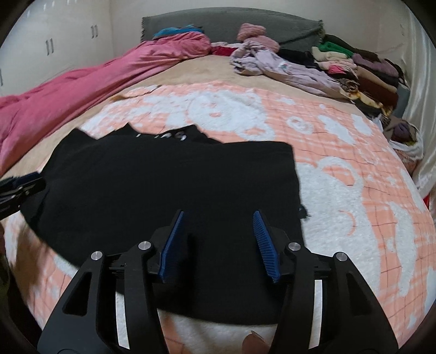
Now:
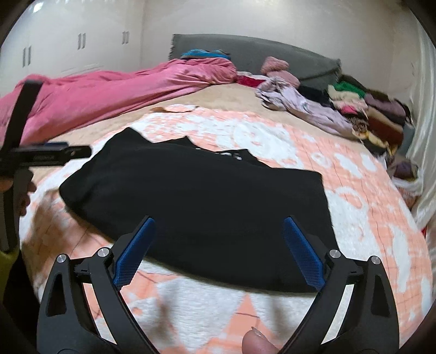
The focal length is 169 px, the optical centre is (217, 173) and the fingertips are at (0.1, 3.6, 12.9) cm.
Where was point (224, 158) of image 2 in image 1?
[163, 141]
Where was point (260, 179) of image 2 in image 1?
[204, 161]
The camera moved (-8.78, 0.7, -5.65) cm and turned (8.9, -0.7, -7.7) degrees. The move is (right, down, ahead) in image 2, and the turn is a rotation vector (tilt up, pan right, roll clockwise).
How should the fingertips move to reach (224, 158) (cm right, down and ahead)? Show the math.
Same point in image 1: (163, 141)
Lens distortion: small
Corrected for the turn = (163, 141) rotated by (-8.9, 0.7, 7.7) degrees = (169, 161)
Disparity in x = 169 - 224 = -55 px
Pixels from centre = 169 - 217 = -48 px
Depth = (focal length * move right - pixels from centre * move ahead) / disparity = (169 * (-8.78) - (-48) * (-5.65)) / (-55) = (-1483.82 - 271.2) / (-55) = -1755.02 / (-55) = 31.9 cm
Right of the camera = (x - centre x) * depth / focal length = (224 - 217) * 31.9 / 169 = 1.3 cm
Down from the camera = (y - centre y) * depth / focal length = (158 - 173) * 31.9 / 169 = -2.8 cm
From the fingertips = (right, down, depth) - fingertips = (1.3, -2.8, 31.9) - (0.1, 3.6, 12.9) = (1.2, -6.4, 19.0) cm
Between the fingers? no
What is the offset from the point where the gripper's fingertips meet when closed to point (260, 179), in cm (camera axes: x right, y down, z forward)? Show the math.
Same point in image 1: (204, 161)
Lens distortion: small
Corrected for the turn = (204, 161) rotated by (-8.9, 0.7, 7.7) degrees = (206, 186)
Disparity in x = 206 - 260 = -54 px
Pixels from centre = 206 - 217 = -11 px
Depth = (focal length * move right - pixels from centre * move ahead) / disparity = (169 * (-8.78) - (-11) * (-5.65)) / (-54) = (-1483.82 - 62.15) / (-54) = -1545.97 / (-54) = 28.6 cm
Right of the camera ~ 7.5 cm
Down from the camera ~ 1.0 cm
From the fingertips = (right, down, depth) - fingertips = (7.5, 1.0, 28.6) - (0.1, 3.6, 12.9) = (7.4, -2.6, 15.7) cm
Between the fingers? no
